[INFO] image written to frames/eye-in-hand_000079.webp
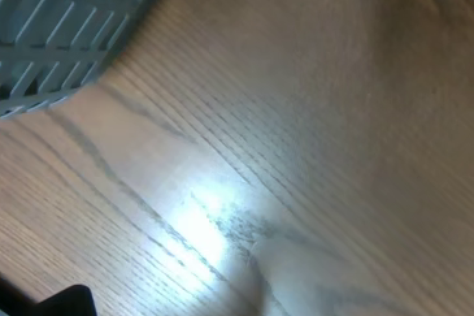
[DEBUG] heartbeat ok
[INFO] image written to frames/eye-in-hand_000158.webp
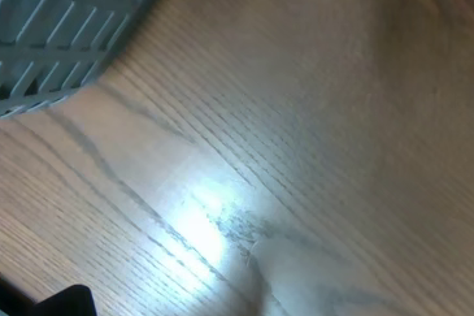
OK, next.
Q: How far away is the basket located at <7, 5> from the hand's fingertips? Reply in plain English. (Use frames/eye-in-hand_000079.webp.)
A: Something like 6.4 in.
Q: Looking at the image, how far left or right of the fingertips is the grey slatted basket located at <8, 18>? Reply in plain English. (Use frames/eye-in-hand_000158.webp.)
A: Roughly 4.6 in to the left.
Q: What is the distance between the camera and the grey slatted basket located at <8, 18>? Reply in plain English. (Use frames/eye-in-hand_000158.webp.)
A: About 6.7 in from the camera.
